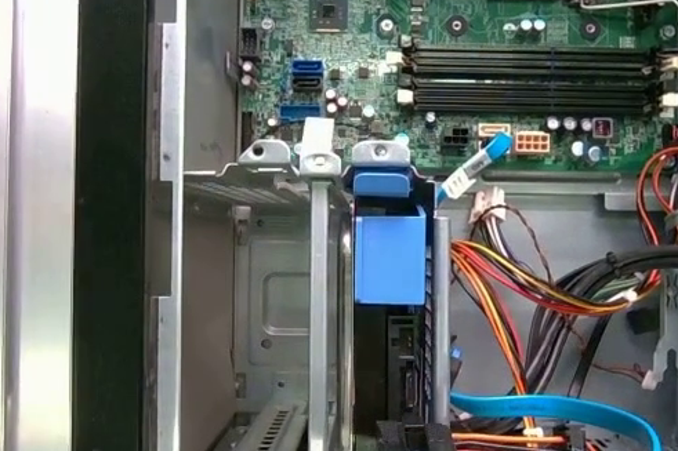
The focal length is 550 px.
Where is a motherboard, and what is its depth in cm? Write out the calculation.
Position in the image: (414, 18)
Edge pixels: (242, 33), (677, 33)
Span in pixels = 677 - 242 = 435 px
Real span: about 23.9 cm
Depth = focal length * real span / span in pixels = 550 * 23.9 / 435 = 30.2 cm
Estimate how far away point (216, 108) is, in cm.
26.7
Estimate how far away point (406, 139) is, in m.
0.29
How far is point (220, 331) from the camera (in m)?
0.28
